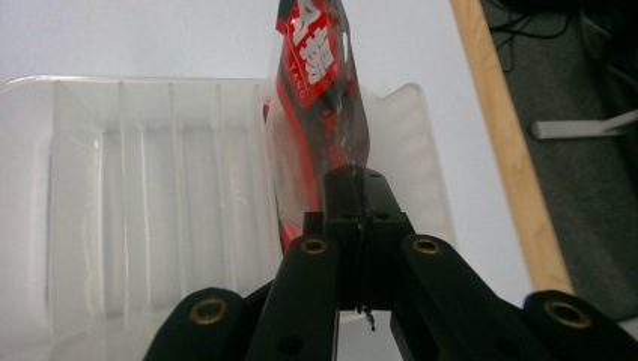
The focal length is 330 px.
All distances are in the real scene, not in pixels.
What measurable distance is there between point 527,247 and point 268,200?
0.868 feet

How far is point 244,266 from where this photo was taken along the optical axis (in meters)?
0.231

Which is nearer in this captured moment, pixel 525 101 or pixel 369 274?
pixel 369 274

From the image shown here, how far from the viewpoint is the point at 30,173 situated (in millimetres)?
205

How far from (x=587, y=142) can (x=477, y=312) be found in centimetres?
168.0

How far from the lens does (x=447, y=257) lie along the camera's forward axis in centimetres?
7.0

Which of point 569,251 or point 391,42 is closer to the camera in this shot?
point 391,42

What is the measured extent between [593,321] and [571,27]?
1934 mm

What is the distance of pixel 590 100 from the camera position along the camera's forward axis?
4.585 feet

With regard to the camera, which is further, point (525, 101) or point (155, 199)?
point (525, 101)

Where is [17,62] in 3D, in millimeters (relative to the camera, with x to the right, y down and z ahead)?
(-202, -79, 218)

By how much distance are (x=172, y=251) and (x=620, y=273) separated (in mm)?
1611

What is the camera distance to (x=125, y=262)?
0.210 meters

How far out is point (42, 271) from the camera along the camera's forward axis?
0.196 meters

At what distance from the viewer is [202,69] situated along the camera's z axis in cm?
25.5

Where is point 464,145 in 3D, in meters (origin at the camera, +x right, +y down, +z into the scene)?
(0.141, -0.034, 0.316)

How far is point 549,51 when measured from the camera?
4.568ft
